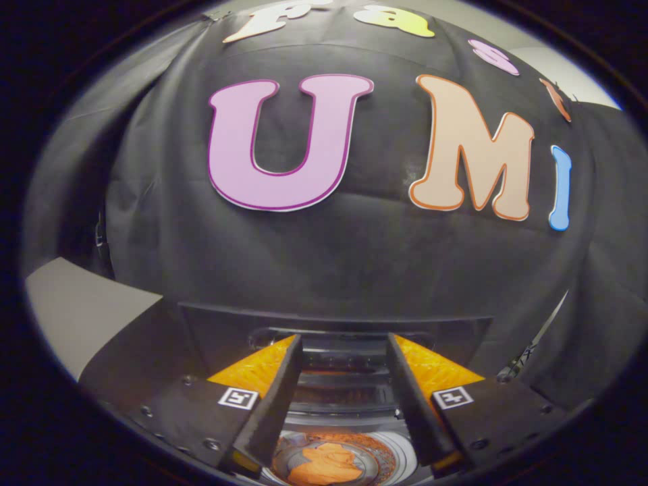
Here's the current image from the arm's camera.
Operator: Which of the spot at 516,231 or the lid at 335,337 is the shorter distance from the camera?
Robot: lid at 335,337
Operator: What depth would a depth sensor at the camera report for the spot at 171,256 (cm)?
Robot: 42.2
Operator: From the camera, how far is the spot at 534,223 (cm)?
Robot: 33.8
